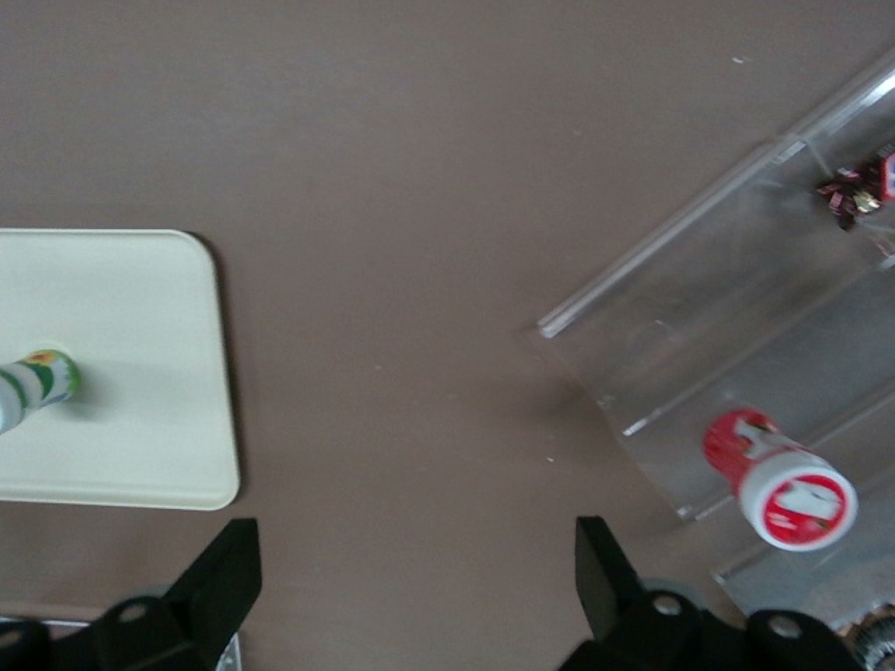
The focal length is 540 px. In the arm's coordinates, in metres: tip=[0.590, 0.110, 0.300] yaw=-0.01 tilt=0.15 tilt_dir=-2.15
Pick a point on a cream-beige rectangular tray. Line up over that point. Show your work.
Cream-beige rectangular tray: at (119, 299)
Where the gripper would land: (473, 306)
Error right in the image ≈ -0.314 m
Error up in the image ≈ 0.009 m
Image right, in the arm's axes = (cos(yaw), sin(yaw)) = (cos(-0.01), sin(-0.01)) = (1.000, -0.010)
Image up, in the arm's axes = (-sin(yaw), cos(yaw)) = (0.010, 1.000)
Move = error right × image right + error up × image up = -0.314 × (1.000, -0.010) + 0.009 × (0.010, 1.000) = (-0.314, 0.012) m
Target = tip + move = (0.590, 0.110) + (-0.314, 0.012) = (0.276, 0.122) m
Distance to move = √((-0.314)² + 0.012²) = 0.314 m
Lined up to begin with (within 0.02 m)? 0.314 ≥ 0.02, so no
